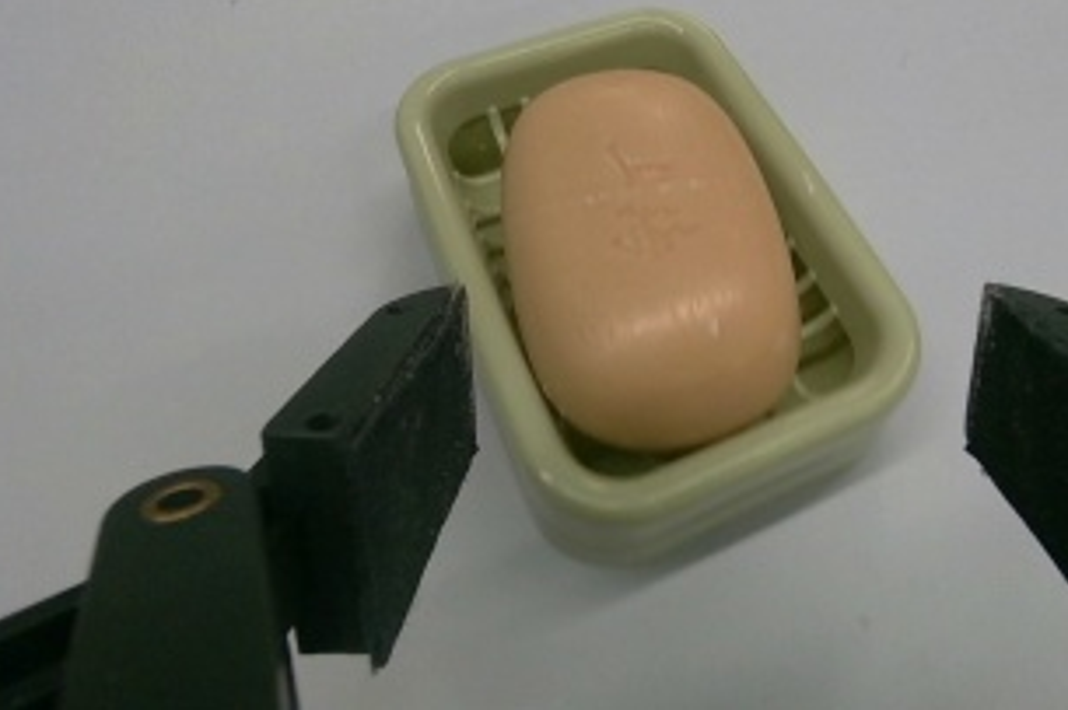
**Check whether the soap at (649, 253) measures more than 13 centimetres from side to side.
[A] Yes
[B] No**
B

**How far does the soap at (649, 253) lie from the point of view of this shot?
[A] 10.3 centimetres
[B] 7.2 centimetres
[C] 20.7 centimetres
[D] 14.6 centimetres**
D

